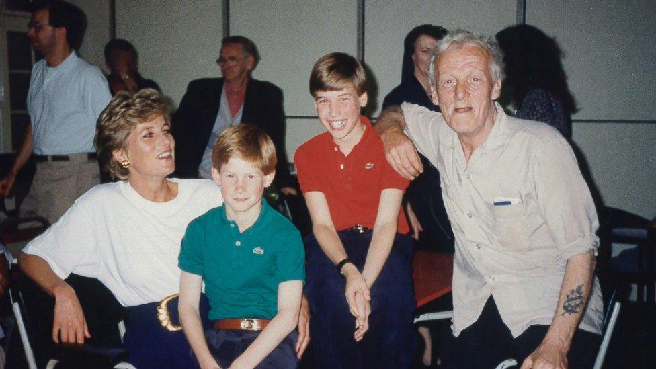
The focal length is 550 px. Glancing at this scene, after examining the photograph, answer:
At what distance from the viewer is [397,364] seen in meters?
1.88

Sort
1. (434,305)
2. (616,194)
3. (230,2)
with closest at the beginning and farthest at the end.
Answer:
(434,305), (616,194), (230,2)

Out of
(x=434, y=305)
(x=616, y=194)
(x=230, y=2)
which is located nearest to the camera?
(x=434, y=305)

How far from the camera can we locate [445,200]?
2006 millimetres

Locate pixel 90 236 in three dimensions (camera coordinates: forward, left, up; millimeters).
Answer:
(1926, 835, -182)

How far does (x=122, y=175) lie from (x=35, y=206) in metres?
2.78

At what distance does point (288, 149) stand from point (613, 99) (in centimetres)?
287

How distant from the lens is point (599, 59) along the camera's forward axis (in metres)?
4.31

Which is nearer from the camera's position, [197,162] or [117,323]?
[117,323]

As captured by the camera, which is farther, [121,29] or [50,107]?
[121,29]

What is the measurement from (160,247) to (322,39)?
12.0ft

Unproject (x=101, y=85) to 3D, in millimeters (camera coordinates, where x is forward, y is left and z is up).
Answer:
(3645, 1505, 662)

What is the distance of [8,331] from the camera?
220 cm

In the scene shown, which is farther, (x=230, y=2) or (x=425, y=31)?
(x=230, y=2)

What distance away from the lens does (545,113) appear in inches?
95.6

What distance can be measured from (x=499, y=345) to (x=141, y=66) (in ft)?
17.5

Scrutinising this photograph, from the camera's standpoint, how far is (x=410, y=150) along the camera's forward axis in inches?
75.7

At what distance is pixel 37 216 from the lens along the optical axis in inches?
119

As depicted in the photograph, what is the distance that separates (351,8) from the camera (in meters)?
5.03

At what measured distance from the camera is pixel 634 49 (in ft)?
13.8

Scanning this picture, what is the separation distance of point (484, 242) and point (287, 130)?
3684 mm

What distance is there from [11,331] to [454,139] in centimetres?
191

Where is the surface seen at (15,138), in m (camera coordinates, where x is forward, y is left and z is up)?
(6.36, 3.62, 0.53)
